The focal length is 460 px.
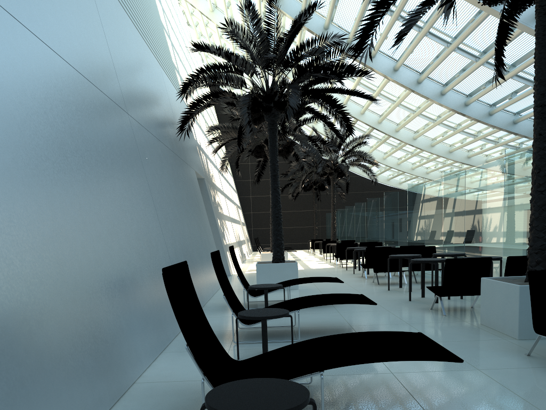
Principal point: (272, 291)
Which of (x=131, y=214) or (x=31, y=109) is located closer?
(x=31, y=109)

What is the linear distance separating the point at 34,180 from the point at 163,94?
855cm

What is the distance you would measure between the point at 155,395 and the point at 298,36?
1811 cm

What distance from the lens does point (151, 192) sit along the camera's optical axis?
7111mm

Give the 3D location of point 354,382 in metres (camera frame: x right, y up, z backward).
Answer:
(0.73, -0.82, -4.18)

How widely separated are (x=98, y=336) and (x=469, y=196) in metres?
9.36

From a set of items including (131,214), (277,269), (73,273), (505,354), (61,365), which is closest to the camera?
(61,365)

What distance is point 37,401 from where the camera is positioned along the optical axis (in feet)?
9.11

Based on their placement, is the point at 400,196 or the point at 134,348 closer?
the point at 134,348

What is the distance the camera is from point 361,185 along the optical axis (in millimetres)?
35592

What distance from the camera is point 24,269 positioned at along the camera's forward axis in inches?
119

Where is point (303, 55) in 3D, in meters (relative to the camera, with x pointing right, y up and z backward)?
(0.63, 4.92, -9.72)

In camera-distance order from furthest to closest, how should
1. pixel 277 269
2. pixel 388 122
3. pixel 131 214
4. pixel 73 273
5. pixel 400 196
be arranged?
pixel 388 122 > pixel 400 196 > pixel 277 269 > pixel 131 214 > pixel 73 273

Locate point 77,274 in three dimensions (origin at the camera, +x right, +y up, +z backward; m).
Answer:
(-1.59, 0.14, -3.77)

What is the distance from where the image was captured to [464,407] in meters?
3.50

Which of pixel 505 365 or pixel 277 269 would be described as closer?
pixel 505 365

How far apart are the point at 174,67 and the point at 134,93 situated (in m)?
7.97

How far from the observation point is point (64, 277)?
3.54 metres

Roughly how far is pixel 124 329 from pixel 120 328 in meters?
0.11

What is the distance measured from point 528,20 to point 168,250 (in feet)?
33.0

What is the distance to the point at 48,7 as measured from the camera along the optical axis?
4.74m

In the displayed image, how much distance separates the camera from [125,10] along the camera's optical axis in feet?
29.4

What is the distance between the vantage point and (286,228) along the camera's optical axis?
3594cm
